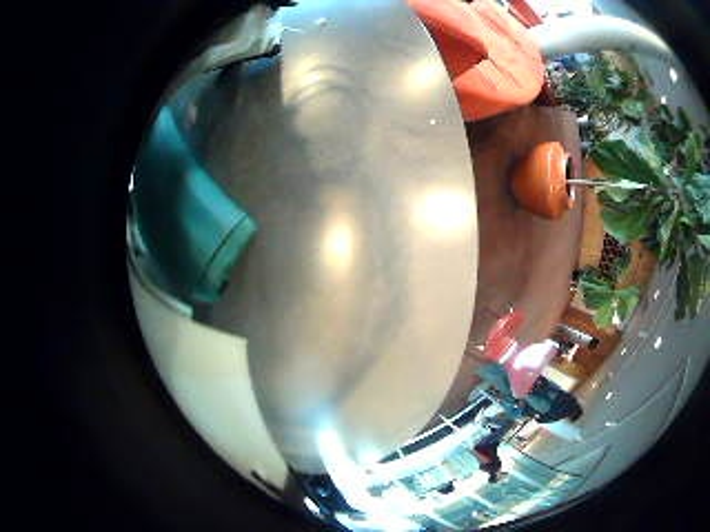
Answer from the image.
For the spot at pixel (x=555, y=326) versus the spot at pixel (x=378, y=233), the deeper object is the spot at pixel (x=555, y=326).
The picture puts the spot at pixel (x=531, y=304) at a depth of 233.2cm.
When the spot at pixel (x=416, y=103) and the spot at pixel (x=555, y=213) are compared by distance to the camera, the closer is the spot at pixel (x=416, y=103).
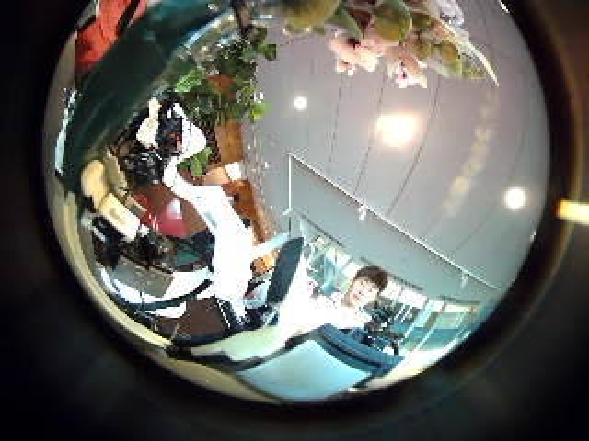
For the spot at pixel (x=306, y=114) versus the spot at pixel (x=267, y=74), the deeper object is the spot at pixel (x=267, y=74).
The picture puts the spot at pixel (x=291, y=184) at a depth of 357.6cm.
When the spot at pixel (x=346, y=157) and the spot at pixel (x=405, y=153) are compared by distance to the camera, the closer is the spot at pixel (x=405, y=153).
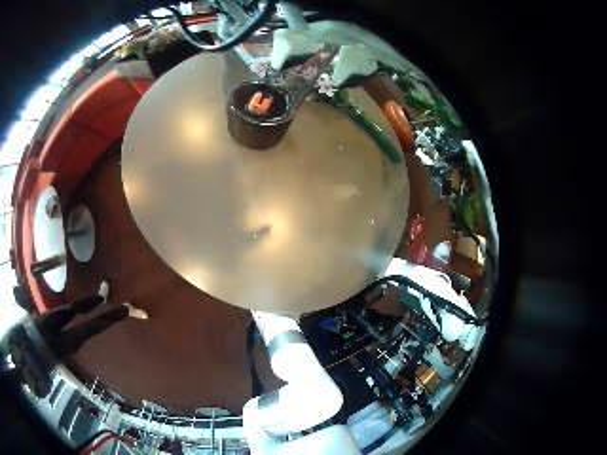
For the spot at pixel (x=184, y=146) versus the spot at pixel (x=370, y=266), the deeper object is the spot at pixel (x=370, y=266).
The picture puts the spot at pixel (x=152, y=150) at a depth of 22.4cm.
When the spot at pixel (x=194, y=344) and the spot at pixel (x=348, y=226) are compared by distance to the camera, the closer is the spot at pixel (x=348, y=226).
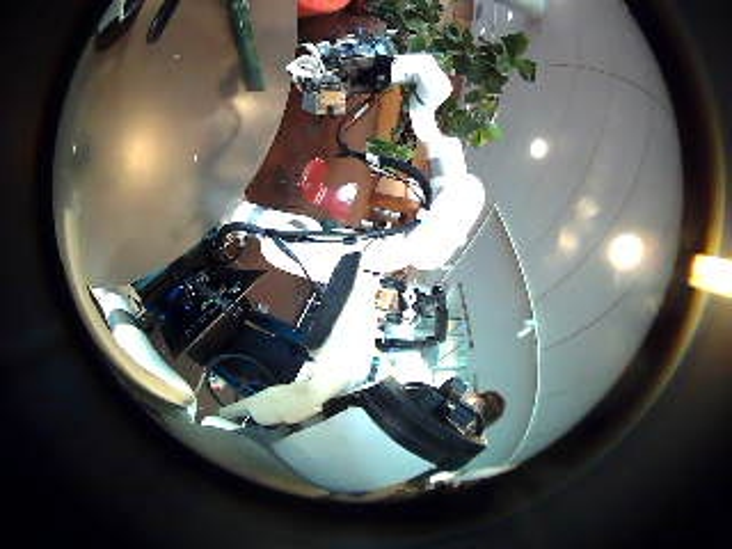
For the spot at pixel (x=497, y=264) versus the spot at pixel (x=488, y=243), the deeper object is the spot at pixel (x=488, y=243).
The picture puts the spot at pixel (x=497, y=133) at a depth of 154.9cm.
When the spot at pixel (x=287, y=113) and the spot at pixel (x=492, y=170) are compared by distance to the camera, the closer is the spot at pixel (x=287, y=113).
